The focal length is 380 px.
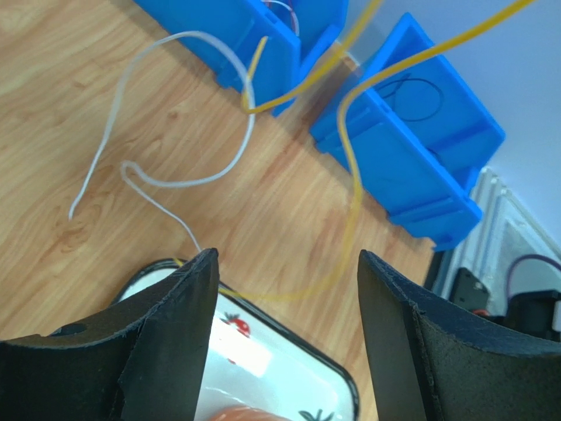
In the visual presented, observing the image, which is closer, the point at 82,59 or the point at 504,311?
the point at 82,59

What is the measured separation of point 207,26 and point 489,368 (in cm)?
38.2

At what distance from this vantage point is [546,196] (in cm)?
63.7

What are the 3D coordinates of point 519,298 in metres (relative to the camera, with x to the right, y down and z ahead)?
(0.264, 0.097, 0.408)

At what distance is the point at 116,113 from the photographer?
1.144 ft

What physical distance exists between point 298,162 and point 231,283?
16.3 cm

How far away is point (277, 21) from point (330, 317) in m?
0.30

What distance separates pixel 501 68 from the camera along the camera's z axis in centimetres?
51.3

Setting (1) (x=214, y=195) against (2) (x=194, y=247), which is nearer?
(2) (x=194, y=247)

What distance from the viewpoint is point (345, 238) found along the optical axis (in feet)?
1.48

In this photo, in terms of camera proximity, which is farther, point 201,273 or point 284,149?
point 284,149

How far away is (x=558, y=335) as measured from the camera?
1.150ft

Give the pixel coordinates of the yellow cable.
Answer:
[356, 181]

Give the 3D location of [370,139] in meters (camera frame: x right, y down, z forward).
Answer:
(0.097, -0.077, 0.408)

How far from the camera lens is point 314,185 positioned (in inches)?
17.58

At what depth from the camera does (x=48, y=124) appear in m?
0.32

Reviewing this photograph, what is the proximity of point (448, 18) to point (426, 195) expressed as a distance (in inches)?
10.01

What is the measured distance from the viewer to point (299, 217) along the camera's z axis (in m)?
0.42

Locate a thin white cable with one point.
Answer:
[174,182]
